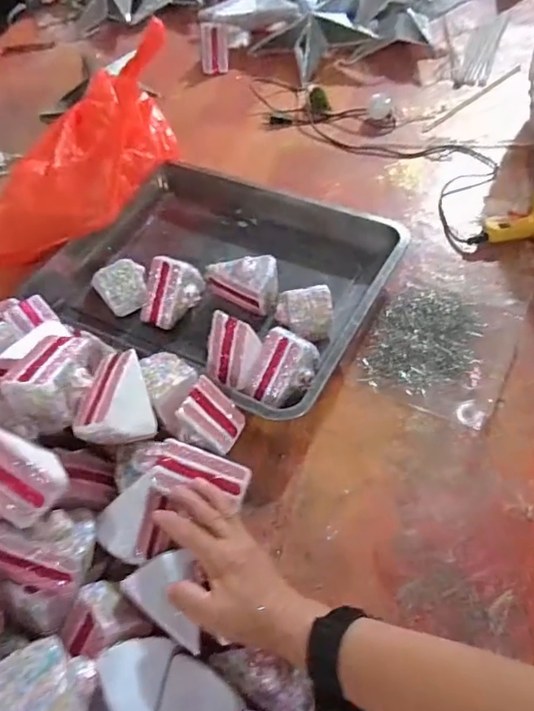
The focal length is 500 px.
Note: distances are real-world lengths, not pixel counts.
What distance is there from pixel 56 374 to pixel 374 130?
0.773m

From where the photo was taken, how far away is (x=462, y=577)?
1.515ft

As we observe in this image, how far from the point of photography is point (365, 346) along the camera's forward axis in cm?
63.1

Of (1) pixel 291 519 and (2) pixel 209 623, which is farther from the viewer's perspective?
(1) pixel 291 519

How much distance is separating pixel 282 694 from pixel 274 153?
0.878m

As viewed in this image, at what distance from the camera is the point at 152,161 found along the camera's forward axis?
2.645 feet

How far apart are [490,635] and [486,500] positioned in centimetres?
13.0

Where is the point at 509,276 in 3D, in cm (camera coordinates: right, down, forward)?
(33.9, -10.6, 69.7)

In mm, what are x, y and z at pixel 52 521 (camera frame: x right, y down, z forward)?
(-189, 148, 432)

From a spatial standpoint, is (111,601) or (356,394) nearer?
(111,601)

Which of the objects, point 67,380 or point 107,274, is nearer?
point 67,380

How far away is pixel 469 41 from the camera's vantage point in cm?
116.5

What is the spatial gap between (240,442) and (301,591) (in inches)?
6.95

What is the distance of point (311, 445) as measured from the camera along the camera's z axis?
559 millimetres

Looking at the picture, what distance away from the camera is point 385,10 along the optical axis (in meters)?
1.158

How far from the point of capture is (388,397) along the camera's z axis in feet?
1.937

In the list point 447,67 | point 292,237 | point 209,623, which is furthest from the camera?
point 447,67

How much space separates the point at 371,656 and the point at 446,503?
21.9cm

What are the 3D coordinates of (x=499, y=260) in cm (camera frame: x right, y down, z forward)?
(33.2, -13.2, 71.6)

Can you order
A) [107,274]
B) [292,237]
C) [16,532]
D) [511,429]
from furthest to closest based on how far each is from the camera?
[292,237], [107,274], [511,429], [16,532]

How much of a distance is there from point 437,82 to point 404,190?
0.377 m

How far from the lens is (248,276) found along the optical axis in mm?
646

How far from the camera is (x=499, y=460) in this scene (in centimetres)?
53.4
